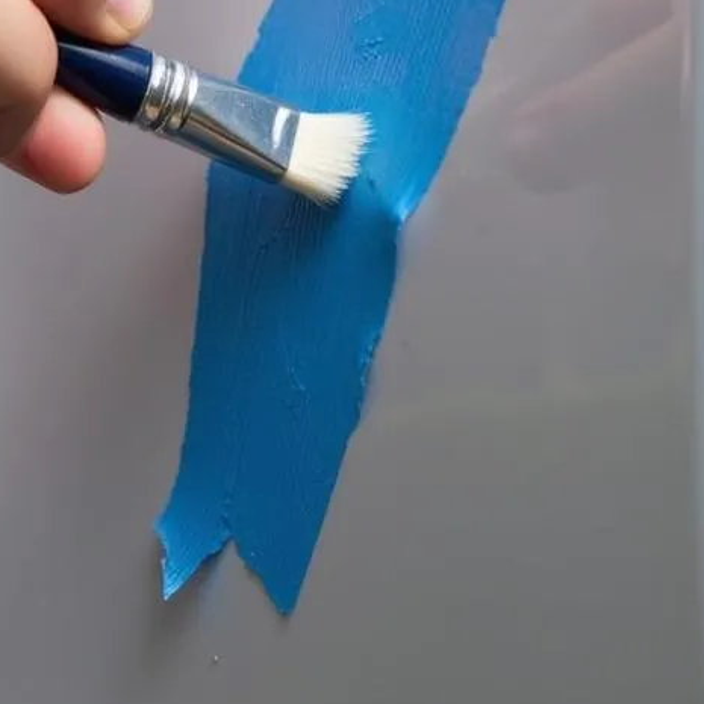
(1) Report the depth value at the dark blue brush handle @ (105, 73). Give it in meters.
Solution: 0.439 m.
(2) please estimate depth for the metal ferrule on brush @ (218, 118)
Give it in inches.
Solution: 17.6 in.
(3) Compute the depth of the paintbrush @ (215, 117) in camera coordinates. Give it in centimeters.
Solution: 44.7 cm.
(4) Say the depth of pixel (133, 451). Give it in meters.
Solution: 0.481 m.
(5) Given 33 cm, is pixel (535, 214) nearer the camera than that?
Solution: No.
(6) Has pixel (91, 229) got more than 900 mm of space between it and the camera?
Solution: No.
